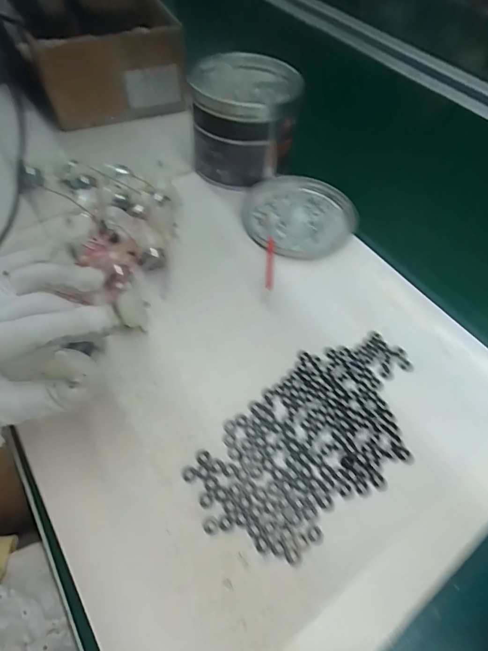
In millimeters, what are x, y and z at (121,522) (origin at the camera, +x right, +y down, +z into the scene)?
(-85, 137, 252)

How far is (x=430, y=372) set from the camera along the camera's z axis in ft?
1.067

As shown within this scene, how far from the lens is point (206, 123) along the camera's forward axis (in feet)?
1.322

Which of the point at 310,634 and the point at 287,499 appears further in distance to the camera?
the point at 287,499

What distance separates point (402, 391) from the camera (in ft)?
1.033

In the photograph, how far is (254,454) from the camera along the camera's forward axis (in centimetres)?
27.9

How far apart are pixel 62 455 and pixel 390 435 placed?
25.6 cm

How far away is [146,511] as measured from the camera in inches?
10.08

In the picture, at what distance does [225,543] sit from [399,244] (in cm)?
75.6

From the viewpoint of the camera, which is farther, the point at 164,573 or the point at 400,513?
the point at 400,513

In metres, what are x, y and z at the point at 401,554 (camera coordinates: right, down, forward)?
(0.107, 0.155, 0.247)

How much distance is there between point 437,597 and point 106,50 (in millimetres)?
658

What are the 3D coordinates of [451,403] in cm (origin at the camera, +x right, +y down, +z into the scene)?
(17.7, 6.6, 31.1)

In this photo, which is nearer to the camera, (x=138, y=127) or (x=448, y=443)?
(x=448, y=443)

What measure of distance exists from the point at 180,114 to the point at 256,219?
10.17 inches

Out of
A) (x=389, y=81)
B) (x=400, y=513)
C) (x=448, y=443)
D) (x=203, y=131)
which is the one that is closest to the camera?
(x=400, y=513)

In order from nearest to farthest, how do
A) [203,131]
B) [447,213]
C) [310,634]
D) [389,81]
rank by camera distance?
[310,634] < [203,131] < [389,81] < [447,213]

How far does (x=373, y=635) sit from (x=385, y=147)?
734mm

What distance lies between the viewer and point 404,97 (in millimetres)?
633

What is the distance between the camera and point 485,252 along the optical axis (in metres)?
0.790

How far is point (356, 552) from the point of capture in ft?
0.809

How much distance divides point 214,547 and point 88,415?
0.449 feet

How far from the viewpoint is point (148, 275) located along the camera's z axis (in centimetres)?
37.0
